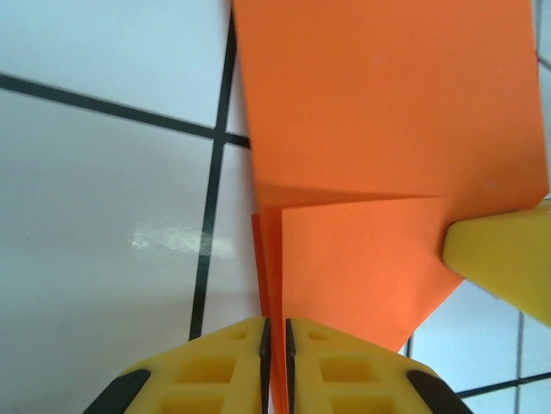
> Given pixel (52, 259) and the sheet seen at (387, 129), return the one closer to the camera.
Pixel (52, 259).
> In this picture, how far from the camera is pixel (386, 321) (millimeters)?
Approximately 134 millimeters.
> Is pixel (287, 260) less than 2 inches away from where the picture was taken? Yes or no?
No.
